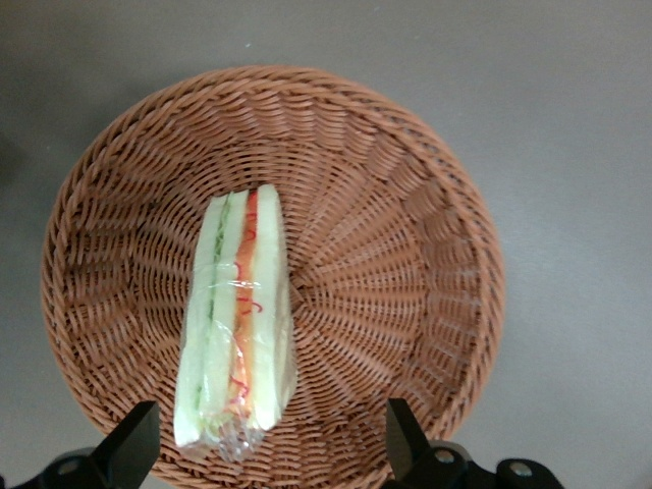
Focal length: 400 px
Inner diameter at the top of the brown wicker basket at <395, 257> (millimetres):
263
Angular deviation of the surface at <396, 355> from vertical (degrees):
78
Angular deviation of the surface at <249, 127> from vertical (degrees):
30
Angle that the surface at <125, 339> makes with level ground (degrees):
59
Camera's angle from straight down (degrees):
10
